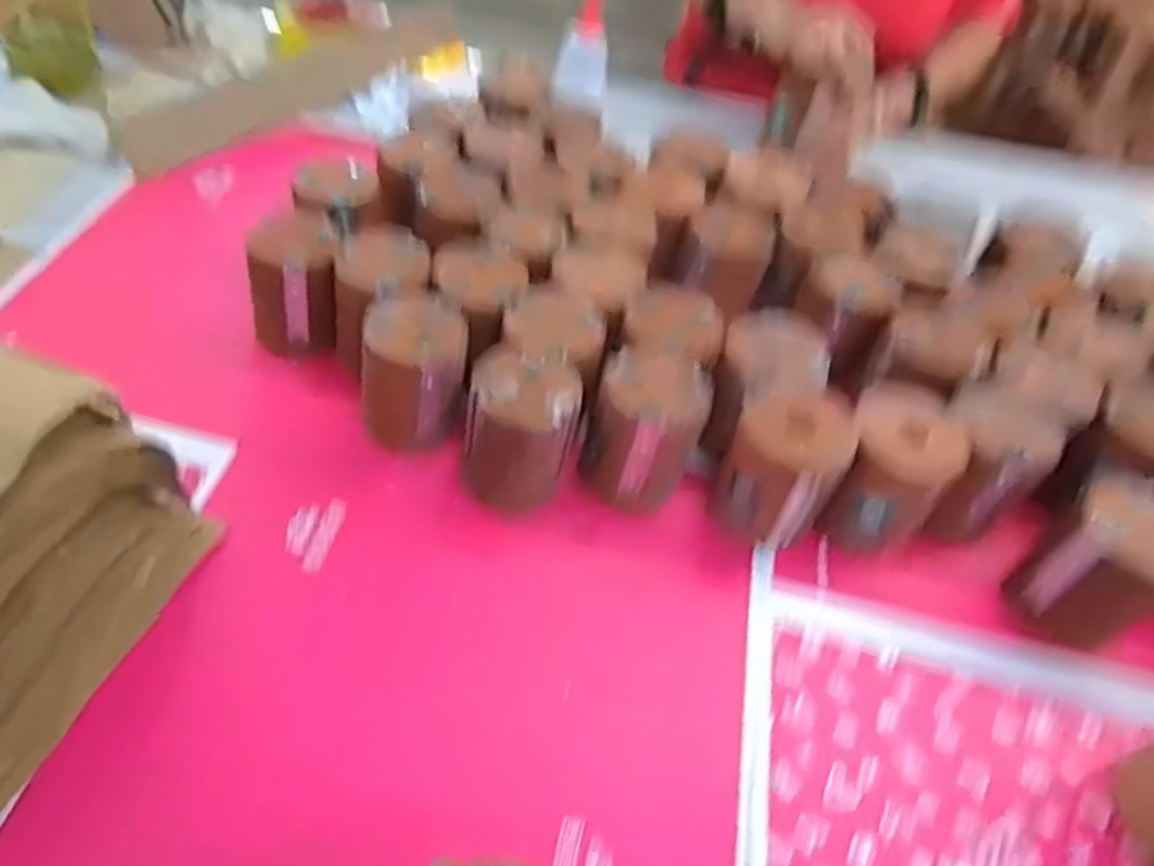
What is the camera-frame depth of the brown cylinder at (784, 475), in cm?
63.0
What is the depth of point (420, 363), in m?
0.637
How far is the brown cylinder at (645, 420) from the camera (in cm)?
64.6
